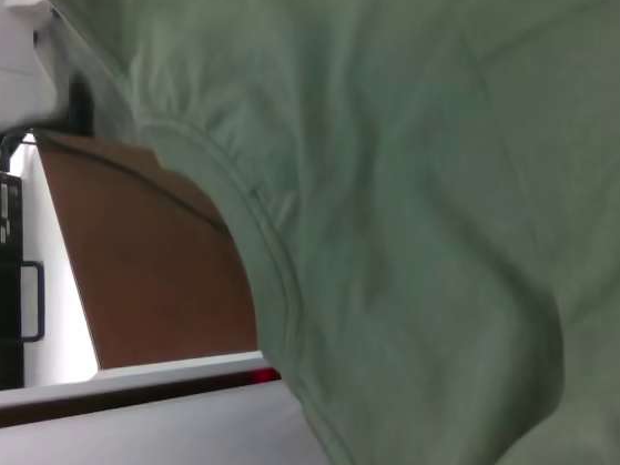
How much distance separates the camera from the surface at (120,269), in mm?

Close to 513mm.

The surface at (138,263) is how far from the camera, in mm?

The camera is 529mm from the surface at (138,263).

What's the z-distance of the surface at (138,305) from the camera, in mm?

The depth is 499mm.

